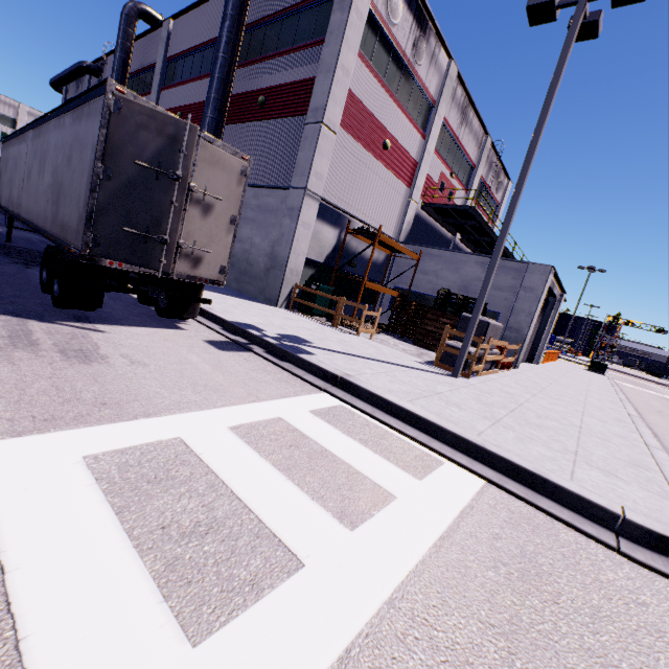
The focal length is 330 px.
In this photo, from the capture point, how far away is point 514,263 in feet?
52.5

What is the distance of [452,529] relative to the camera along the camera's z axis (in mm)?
3189

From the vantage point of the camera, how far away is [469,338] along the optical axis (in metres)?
9.27

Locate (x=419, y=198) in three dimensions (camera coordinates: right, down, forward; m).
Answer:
(5.19, -8.30, 20.36)

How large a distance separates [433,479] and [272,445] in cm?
197

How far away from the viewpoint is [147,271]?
6395 millimetres

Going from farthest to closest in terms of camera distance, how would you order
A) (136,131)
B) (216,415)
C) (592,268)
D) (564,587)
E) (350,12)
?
(592,268)
(350,12)
(136,131)
(216,415)
(564,587)

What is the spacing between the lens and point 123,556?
2.06 meters

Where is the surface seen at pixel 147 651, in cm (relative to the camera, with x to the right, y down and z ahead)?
(-91, 154, 163)

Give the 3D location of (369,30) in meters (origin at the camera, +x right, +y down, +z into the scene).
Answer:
(1.44, -12.49, 13.76)

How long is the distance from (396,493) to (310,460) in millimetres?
975

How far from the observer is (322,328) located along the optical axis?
38.5ft

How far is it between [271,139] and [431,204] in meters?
10.3

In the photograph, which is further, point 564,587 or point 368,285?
point 368,285

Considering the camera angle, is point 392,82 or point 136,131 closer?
point 136,131

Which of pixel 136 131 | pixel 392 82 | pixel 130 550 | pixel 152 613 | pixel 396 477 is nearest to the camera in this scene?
pixel 152 613

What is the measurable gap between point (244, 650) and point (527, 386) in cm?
1219

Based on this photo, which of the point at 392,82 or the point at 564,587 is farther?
the point at 392,82

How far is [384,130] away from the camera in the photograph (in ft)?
52.7

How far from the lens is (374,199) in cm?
1714

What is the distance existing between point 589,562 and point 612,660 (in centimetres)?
115

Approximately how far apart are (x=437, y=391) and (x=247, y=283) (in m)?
11.1

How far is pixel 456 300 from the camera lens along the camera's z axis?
50.9ft
